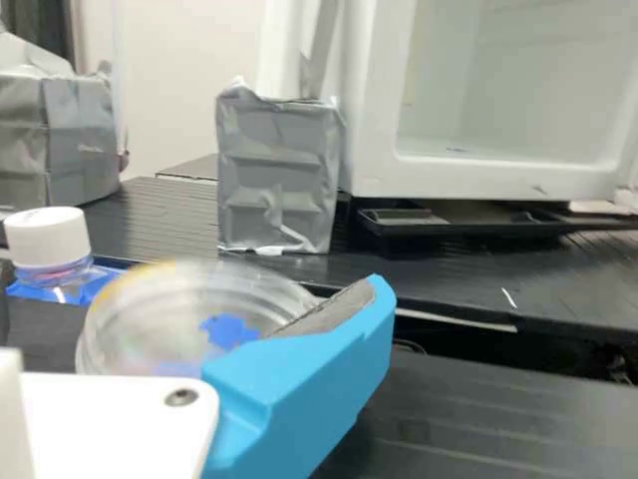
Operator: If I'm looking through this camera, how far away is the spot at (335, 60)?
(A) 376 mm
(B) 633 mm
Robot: A
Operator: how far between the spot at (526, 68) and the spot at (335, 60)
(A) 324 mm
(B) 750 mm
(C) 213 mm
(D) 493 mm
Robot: A
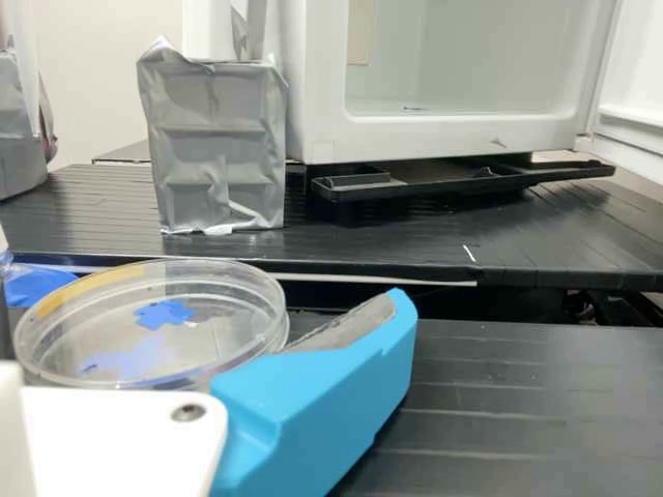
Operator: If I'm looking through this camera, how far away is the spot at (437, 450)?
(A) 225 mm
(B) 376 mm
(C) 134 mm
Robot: C
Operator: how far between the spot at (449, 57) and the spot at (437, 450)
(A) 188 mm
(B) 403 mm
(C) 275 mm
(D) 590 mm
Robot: D
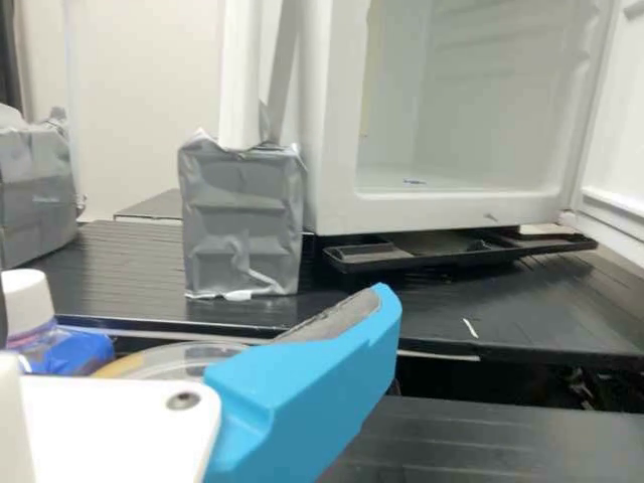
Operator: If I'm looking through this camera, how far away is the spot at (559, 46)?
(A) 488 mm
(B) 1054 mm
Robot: A
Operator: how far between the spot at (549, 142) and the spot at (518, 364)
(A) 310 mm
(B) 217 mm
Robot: A
